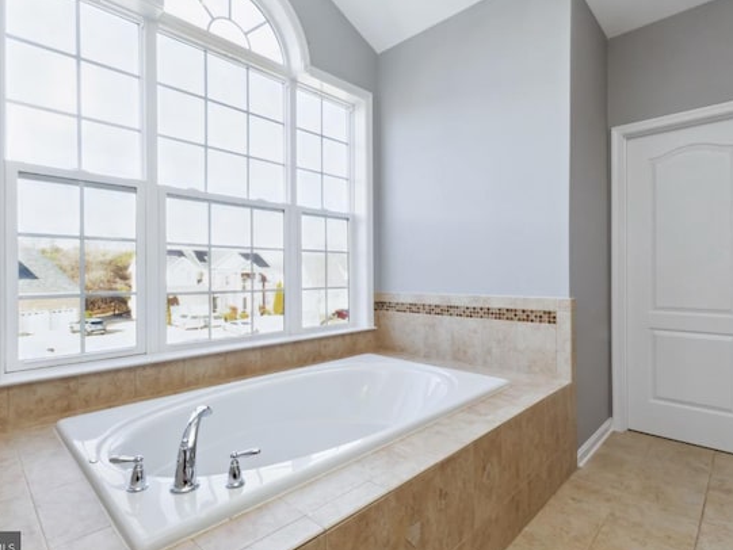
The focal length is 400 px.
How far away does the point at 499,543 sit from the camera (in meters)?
1.56

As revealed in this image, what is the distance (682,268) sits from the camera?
256 centimetres

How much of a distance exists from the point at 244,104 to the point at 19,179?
123cm

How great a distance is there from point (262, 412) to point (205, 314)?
2.11 feet

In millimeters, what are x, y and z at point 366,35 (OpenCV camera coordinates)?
(-3, -1819, 3014)

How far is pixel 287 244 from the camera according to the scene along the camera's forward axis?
2.64 metres

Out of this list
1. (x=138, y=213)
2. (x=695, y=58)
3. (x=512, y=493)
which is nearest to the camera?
(x=512, y=493)

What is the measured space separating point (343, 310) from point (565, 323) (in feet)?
5.03

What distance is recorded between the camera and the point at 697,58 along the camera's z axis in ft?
8.00

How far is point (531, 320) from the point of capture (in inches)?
92.0

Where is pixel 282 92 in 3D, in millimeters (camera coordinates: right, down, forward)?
(-561, -1212, 2627)

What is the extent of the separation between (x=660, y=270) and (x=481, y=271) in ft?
3.91

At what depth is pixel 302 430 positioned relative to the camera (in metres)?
2.14

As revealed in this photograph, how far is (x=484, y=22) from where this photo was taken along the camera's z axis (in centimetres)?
253

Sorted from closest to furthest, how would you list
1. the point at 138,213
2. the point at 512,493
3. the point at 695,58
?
the point at 512,493 → the point at 138,213 → the point at 695,58

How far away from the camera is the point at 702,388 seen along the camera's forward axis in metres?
2.51

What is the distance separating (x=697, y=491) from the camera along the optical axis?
200cm

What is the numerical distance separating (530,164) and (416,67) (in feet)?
3.89

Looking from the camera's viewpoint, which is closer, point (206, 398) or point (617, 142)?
point (206, 398)

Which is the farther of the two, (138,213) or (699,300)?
(699,300)

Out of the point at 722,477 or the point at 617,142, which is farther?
the point at 617,142

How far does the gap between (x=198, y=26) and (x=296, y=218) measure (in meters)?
1.19

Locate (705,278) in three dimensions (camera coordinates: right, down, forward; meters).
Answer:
(2.08, 0.02, 2.48)
